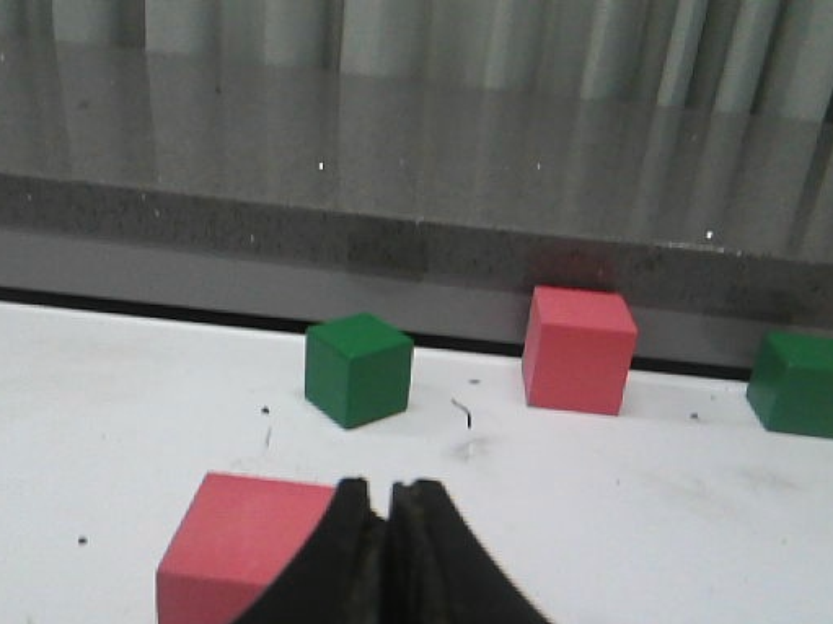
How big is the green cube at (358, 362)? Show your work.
Real span ≈ 6.9 cm
Edge pixels: (358, 315), (358, 424)
Apparent span = 424 − 315 = 109 px
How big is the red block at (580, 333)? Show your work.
Real span ≈ 8.2 cm
Edge pixels: (571, 409), (586, 291)
Apparent span = √((586 − 571)² + (409 − 291)²) = 119 px
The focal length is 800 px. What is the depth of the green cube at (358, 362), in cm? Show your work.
Distance = focal length × real span / apparent span = 800 × 6.9 / 109 = 50.6 cm
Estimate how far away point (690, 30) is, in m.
1.073
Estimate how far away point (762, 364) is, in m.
0.538
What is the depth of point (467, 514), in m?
0.419
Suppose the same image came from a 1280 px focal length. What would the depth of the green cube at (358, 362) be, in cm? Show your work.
Distance = focal length × real span / apparent span = 1280 × 6.9 / 109 = 81.0 cm
